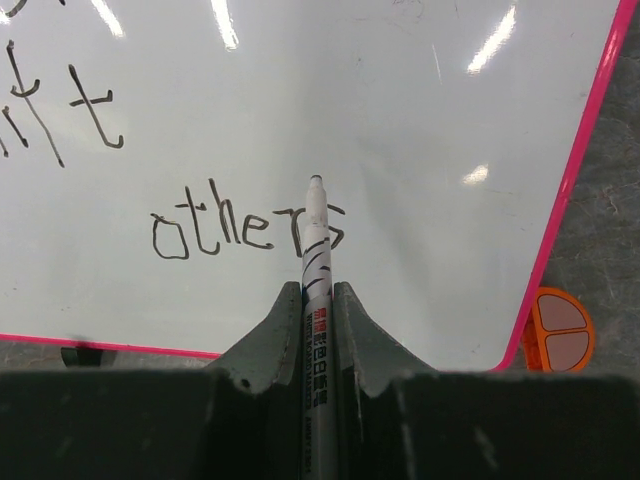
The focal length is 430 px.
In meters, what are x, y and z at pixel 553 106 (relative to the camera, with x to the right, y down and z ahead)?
(0.099, -0.057, 0.181)

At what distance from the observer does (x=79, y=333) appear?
12.81 inches

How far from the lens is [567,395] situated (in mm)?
31

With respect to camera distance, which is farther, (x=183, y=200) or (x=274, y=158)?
(x=183, y=200)

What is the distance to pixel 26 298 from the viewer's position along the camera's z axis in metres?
0.309

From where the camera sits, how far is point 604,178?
0.335 meters

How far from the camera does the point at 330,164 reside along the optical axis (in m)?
0.213

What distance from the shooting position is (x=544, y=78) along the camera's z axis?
17.5 centimetres

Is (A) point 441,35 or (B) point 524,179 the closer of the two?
(A) point 441,35

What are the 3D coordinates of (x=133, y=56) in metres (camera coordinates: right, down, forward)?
(-0.084, -0.083, 0.195)

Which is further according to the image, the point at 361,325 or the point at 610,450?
the point at 361,325

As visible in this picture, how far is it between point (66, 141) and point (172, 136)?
0.198 ft

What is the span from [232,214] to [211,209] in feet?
0.039

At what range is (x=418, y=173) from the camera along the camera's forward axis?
209 millimetres

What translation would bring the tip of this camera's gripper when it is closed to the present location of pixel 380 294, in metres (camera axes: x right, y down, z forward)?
(0.036, 0.015, 0.110)

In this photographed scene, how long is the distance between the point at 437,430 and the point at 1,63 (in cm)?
25.7

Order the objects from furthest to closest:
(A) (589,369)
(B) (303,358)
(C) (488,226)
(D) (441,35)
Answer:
1. (A) (589,369)
2. (C) (488,226)
3. (D) (441,35)
4. (B) (303,358)

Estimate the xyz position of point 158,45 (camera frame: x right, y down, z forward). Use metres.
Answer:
(-0.071, -0.086, 0.191)

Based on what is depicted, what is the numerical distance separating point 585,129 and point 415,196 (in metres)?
0.079

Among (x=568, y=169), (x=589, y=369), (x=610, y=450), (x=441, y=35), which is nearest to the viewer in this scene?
(x=610, y=450)

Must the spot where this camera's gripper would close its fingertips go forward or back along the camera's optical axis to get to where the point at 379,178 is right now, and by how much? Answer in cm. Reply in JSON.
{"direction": "forward", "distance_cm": 6.4}

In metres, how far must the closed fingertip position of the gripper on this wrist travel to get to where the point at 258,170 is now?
0.094

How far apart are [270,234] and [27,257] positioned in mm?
170

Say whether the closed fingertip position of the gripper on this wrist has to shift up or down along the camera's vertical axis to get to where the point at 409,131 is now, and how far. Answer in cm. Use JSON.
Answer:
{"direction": "up", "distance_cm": 6.7}

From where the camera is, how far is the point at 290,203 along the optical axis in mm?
230

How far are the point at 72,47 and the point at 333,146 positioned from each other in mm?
127

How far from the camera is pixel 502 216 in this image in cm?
21.6
